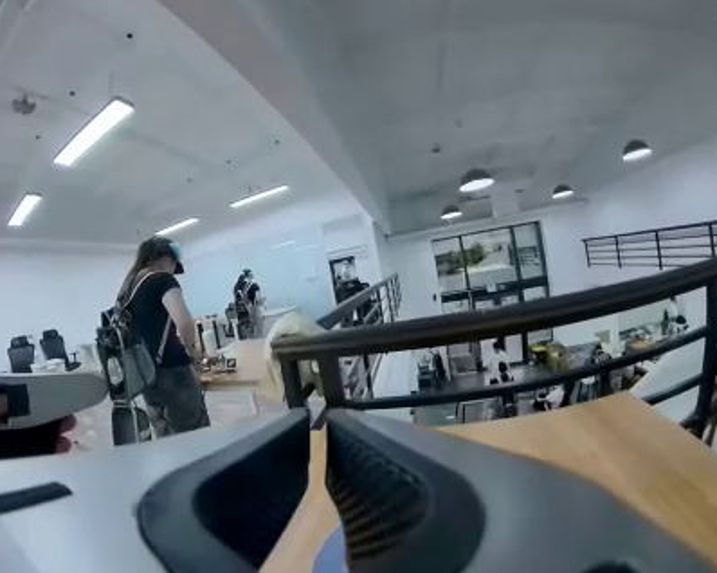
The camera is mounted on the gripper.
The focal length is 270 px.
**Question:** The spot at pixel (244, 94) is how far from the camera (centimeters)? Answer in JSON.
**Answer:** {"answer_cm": 276.5}

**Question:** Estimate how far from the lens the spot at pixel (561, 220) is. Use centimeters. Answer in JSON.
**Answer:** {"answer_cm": 588.7}

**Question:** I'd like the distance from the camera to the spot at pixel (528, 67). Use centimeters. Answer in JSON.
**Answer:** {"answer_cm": 271.1}

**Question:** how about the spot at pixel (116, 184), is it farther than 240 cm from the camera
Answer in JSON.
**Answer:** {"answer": true}

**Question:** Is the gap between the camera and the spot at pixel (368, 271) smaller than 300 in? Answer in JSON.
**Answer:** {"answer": true}

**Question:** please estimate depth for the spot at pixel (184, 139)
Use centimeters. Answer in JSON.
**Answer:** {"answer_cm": 315.4}

